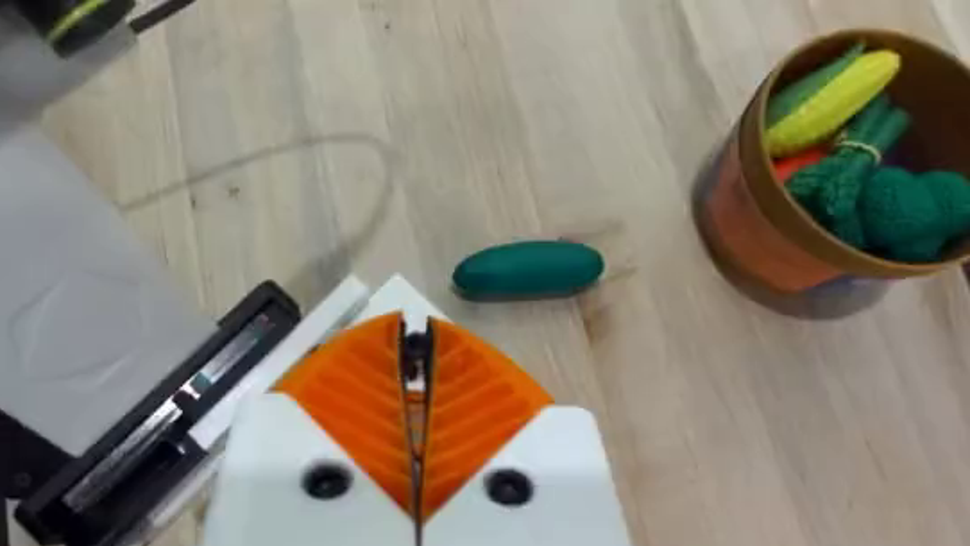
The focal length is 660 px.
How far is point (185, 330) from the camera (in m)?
0.20
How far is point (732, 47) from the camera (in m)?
0.47
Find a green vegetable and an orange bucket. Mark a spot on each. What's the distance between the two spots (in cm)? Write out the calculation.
Green vegetable: pixel (527, 269), depth: about 39.4 cm
Orange bucket: pixel (754, 226), depth: about 37.0 cm
Offset across the image: about 12.6 cm
Depth offset = 39.4 - 37.0 = 2.4 cm
Straight-line distance = sqrt(offset across the image^2 + depth offset^2) = sqrt(12.6^2 + 2.4^2) = 12.8 cm
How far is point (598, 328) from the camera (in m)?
0.42
